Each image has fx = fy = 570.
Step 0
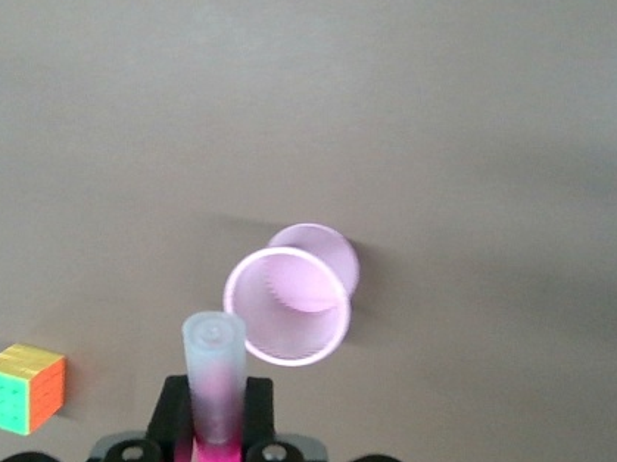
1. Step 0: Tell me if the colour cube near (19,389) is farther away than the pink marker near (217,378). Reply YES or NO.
YES
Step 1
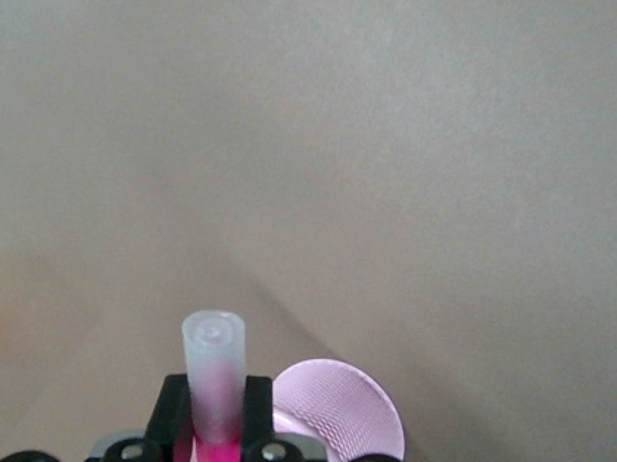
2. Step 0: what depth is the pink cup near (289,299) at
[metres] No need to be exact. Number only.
0.50
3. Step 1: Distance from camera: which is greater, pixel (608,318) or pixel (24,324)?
pixel (24,324)
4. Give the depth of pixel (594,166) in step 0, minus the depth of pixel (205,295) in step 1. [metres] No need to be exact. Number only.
0.10
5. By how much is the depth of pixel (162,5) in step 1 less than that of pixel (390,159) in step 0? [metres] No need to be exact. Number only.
0.12
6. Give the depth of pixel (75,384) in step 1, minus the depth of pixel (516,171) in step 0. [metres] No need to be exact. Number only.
-0.07
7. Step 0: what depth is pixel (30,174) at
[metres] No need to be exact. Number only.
0.53
